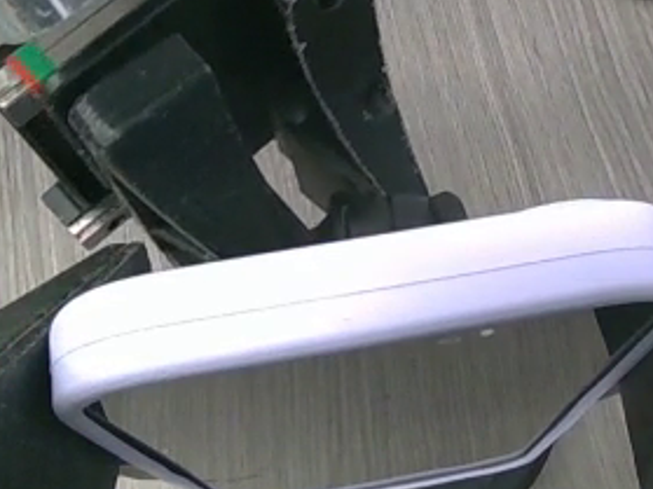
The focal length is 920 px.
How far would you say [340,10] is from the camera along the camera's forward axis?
0.162 m

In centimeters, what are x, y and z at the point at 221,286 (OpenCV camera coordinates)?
(-1.1, 0.4, 10.1)

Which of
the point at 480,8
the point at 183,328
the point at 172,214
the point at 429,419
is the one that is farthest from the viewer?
the point at 480,8

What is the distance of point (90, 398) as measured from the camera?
4.05 inches

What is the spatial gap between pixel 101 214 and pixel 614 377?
0.138 metres

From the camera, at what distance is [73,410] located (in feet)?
0.345

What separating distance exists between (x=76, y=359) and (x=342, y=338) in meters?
0.028

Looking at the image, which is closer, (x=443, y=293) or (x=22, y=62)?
(x=443, y=293)

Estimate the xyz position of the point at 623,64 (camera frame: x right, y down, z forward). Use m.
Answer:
(0.128, -0.078, 0.383)

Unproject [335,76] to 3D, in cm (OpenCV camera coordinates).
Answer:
(0.2, -3.2, 17.3)

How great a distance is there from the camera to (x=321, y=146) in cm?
19.2

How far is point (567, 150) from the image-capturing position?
376 mm

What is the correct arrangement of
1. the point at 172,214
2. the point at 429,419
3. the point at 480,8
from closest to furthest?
the point at 429,419, the point at 172,214, the point at 480,8

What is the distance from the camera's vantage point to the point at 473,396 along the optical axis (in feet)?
0.413

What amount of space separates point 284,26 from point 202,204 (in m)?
0.036

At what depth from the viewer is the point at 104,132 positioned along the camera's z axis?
0.480ft

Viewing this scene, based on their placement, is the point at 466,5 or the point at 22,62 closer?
the point at 22,62

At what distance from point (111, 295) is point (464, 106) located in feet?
0.992

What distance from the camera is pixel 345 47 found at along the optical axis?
16.9 centimetres

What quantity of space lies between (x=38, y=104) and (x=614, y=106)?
28.2 centimetres

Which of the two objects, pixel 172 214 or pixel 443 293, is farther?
pixel 172 214

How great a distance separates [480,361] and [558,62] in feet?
0.986

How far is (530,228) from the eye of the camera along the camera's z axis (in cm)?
10.2
